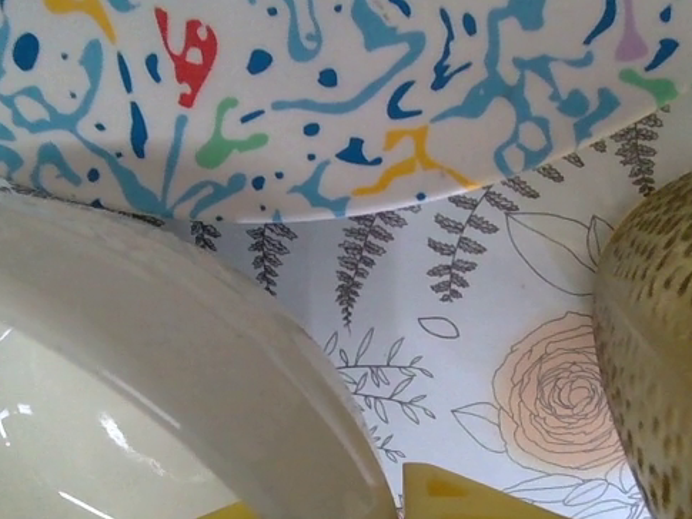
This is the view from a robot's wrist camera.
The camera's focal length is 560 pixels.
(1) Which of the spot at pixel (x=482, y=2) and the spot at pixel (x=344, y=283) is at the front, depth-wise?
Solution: the spot at pixel (x=482, y=2)
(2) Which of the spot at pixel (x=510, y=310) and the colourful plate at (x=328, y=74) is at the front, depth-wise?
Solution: the colourful plate at (x=328, y=74)
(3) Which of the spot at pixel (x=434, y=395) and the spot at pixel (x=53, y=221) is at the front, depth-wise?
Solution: the spot at pixel (x=53, y=221)
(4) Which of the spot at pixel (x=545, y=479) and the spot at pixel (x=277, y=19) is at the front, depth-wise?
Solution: the spot at pixel (x=277, y=19)
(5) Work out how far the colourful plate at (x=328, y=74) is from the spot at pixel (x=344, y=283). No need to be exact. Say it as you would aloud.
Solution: forty-five millimetres
